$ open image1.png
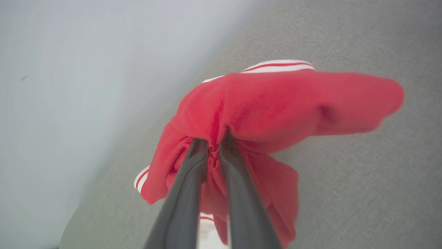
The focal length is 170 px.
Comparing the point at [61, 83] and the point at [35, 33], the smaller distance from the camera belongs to the point at [35, 33].
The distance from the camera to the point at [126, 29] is 12 inches.
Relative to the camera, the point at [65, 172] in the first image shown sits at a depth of 16 inches.
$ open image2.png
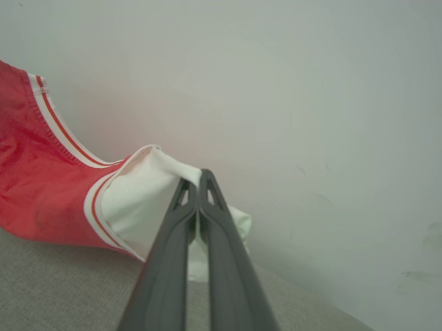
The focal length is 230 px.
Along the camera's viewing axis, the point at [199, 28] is 12 inches out.
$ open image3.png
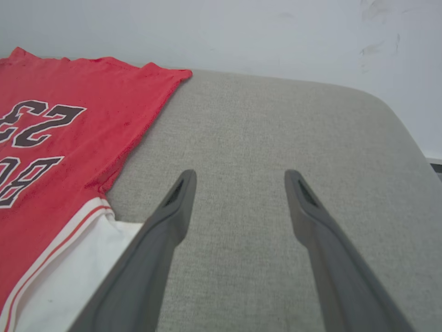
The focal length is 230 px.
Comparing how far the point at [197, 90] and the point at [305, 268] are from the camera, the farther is the point at [197, 90].
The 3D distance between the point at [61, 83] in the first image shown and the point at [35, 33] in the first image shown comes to 4 inches.
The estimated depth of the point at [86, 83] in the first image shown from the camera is 13 inches.
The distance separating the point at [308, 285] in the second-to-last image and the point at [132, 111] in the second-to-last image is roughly 19 inches.
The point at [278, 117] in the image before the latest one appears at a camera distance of 13 inches.
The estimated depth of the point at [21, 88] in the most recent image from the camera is 13 inches.
